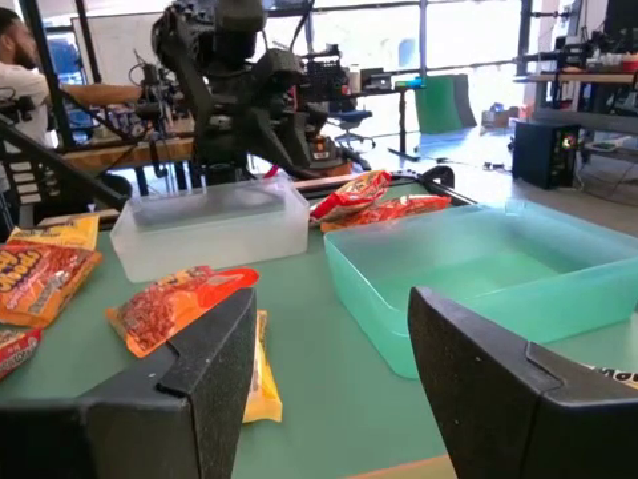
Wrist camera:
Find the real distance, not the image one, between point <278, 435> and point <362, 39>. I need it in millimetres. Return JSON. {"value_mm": 3695}
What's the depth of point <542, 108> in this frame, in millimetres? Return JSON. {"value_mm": 3425}
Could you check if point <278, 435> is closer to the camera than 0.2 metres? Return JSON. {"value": false}
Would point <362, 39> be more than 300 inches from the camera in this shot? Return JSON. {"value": false}
